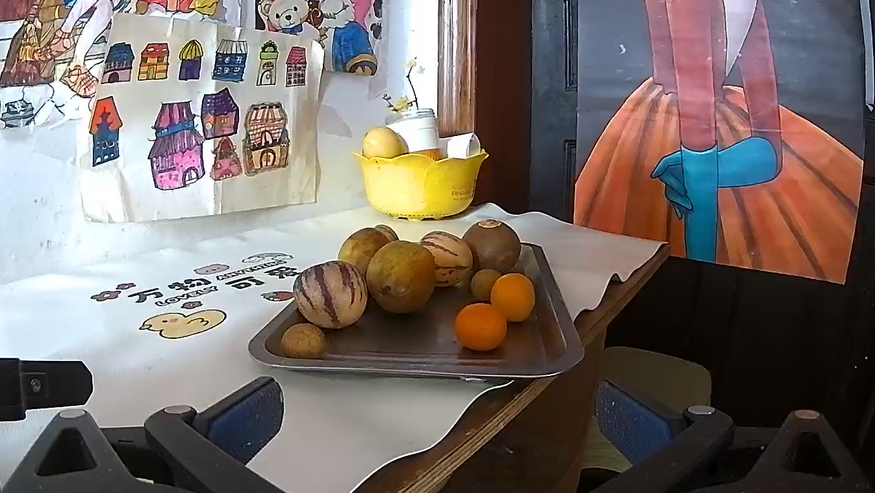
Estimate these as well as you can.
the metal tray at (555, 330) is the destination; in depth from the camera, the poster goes closer
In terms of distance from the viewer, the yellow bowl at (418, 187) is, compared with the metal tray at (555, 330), farther.
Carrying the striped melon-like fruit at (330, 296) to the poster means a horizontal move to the right in the frame.
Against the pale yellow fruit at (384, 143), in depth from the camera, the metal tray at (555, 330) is closer.
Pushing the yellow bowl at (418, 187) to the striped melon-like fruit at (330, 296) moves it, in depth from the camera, closer
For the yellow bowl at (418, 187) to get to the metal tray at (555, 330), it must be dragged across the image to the right.
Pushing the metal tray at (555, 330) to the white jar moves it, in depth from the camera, farther
